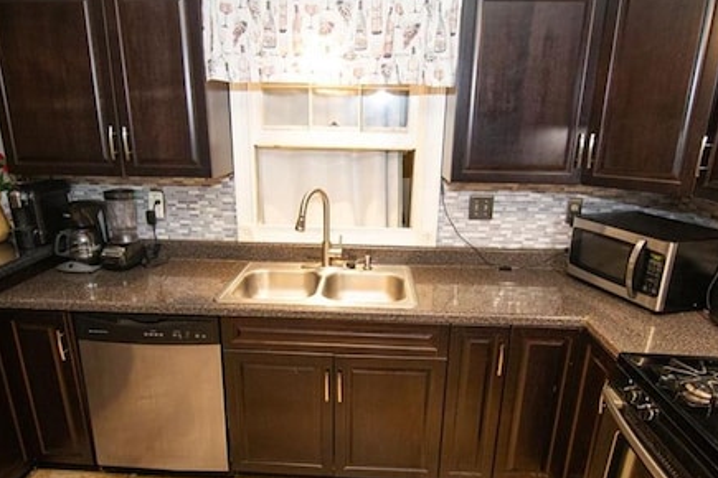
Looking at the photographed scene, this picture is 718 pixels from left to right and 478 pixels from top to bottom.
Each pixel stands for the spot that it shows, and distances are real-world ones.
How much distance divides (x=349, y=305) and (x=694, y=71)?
1.43 meters

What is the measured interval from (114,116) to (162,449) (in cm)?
144

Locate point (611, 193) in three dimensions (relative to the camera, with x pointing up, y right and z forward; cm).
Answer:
(21, 119, 229)

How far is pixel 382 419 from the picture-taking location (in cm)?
195

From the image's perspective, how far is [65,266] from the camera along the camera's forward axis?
7.16 ft

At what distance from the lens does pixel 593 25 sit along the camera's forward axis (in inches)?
74.4

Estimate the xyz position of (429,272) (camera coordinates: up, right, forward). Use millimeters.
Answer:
(-167, 336, 2262)

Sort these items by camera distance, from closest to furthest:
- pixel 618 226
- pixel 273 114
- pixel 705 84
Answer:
1. pixel 705 84
2. pixel 618 226
3. pixel 273 114

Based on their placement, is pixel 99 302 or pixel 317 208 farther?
pixel 317 208

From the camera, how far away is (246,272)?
222 centimetres

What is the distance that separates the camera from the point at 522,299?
196cm

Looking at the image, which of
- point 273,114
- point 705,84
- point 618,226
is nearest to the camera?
point 705,84

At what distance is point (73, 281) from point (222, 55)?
3.82 feet

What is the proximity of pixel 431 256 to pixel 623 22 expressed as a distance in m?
1.20

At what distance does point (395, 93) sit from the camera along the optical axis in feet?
7.48

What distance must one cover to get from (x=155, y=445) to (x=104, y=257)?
88 centimetres

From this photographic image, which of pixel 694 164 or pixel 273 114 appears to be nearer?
pixel 694 164

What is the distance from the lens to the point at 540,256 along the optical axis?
7.65 ft

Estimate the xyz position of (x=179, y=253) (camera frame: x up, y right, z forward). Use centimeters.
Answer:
(-8, -91, 240)

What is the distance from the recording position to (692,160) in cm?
169

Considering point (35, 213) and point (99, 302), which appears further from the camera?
point (35, 213)

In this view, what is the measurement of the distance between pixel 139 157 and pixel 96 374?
0.94 meters

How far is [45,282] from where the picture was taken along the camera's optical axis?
6.70 feet
